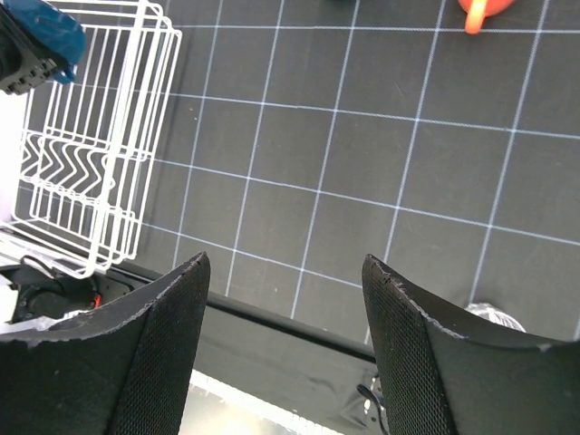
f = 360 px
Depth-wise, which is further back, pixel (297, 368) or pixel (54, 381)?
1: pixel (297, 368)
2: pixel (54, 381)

1

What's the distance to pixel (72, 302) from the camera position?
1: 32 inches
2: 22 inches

2

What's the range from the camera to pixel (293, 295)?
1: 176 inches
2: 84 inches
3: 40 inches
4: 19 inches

4

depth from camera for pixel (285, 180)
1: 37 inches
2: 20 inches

2

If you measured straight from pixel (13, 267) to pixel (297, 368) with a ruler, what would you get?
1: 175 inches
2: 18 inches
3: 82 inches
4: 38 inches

2

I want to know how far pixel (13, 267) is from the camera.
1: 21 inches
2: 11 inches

1

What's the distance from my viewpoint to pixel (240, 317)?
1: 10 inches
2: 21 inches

2

